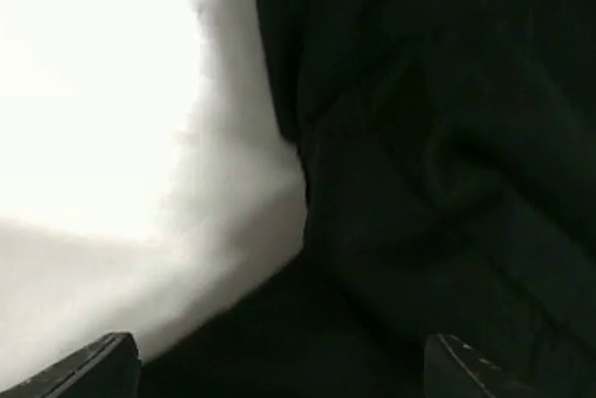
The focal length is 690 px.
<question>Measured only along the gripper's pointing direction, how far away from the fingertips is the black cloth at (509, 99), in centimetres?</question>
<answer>9.3</answer>
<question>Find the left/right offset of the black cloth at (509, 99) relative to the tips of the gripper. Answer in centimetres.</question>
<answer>right by 6.5</answer>
